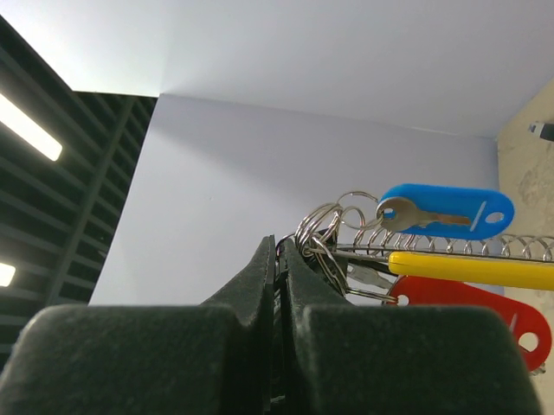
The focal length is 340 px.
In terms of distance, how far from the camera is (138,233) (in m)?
0.825

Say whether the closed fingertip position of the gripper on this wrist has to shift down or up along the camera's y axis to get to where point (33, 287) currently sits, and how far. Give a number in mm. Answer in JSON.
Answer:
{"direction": "down", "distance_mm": 464}

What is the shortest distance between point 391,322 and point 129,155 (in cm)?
298.8

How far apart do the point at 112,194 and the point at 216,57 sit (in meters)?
2.198

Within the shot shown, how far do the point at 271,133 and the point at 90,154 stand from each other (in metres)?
1.935

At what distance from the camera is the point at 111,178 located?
258.6 centimetres

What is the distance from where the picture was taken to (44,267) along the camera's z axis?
7.188ft

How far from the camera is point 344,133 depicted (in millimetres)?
911

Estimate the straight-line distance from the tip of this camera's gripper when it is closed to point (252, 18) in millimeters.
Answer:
662

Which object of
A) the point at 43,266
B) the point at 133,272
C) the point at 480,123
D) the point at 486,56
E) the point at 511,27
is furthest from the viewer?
the point at 43,266

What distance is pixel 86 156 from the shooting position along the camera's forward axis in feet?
7.489

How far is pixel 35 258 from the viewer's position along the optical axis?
2.086m

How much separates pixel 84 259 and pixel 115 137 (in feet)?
3.085

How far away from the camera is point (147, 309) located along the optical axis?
35 millimetres

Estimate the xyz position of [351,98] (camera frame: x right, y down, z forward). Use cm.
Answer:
(17.2, -28.5, 84.4)

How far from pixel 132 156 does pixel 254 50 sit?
7.550 ft

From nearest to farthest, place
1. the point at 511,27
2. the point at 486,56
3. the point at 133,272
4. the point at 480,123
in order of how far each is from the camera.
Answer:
the point at 511,27 < the point at 486,56 < the point at 133,272 < the point at 480,123

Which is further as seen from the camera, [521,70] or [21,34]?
[21,34]

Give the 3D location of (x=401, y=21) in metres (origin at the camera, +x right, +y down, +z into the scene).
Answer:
(0.221, -0.356, 0.625)

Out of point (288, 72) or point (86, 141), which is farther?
point (86, 141)

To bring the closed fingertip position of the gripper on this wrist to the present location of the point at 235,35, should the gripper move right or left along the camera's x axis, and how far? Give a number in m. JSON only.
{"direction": "left", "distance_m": 0.098}

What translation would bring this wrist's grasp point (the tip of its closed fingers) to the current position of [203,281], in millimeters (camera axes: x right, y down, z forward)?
(-182, 145, 640)

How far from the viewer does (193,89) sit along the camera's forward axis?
917mm

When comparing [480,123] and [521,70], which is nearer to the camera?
[521,70]

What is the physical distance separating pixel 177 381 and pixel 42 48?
1.109 metres

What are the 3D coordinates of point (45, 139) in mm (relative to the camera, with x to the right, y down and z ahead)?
(-1288, -395, 1821)

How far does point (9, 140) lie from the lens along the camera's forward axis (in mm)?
1812
